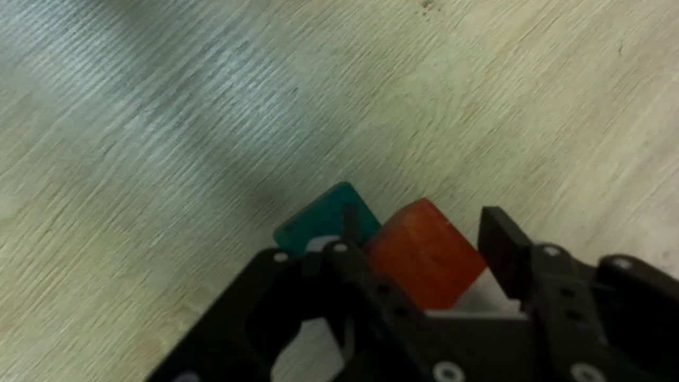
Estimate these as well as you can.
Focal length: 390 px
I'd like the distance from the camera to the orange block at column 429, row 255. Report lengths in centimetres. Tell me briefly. From the lens, the orange block at column 429, row 255 is about 15.4 centimetres away.
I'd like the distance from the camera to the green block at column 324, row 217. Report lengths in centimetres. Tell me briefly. From the lens, the green block at column 324, row 217 is about 20.8 centimetres away.
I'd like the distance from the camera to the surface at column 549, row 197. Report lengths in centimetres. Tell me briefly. From the lens, the surface at column 549, row 197 is about 28.9 centimetres away.
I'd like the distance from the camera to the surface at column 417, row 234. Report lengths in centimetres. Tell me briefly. From the lens, the surface at column 417, row 234 is about 15.7 centimetres away.
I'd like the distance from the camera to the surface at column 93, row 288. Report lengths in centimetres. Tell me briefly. From the lens, the surface at column 93, row 288 is about 24.2 centimetres away.
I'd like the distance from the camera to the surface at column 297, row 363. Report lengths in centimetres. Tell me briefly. From the lens, the surface at column 297, row 363 is about 26.1 centimetres away.
